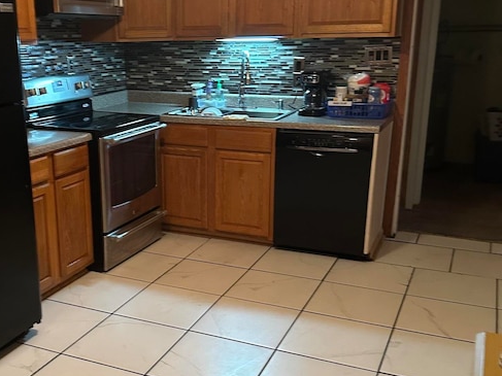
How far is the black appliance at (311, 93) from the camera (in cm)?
405.1
